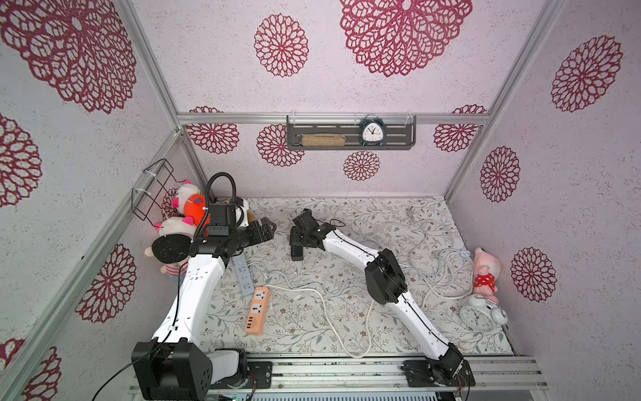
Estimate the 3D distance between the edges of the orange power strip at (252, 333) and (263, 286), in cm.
15.7
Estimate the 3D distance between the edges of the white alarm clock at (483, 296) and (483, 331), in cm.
13.1
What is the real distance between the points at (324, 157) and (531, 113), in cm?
73.1
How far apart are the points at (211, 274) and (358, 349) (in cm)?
55.5
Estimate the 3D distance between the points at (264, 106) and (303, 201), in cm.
47.0
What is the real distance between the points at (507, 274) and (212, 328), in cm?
106.1
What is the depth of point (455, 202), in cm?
124.5
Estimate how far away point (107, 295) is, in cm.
66.2
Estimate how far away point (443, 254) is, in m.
1.034
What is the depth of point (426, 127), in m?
1.003
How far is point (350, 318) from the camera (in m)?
0.871
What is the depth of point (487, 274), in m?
0.898
